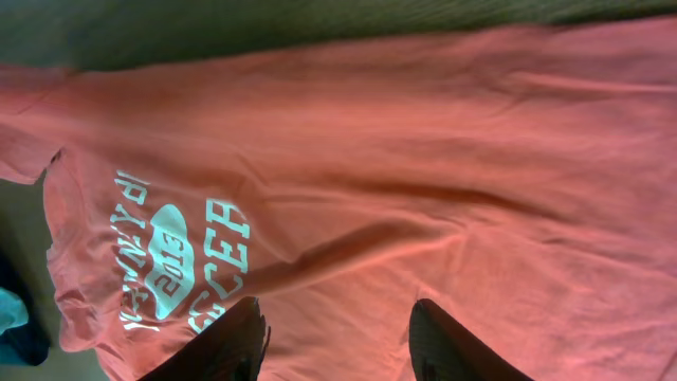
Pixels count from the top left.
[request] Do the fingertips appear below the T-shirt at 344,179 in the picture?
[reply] yes
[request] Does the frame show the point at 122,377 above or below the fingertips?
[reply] below
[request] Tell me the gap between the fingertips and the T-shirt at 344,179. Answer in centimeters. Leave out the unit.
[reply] 17.3
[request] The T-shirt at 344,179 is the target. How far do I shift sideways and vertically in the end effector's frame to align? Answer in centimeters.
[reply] 0.6 to the right and 3.1 down
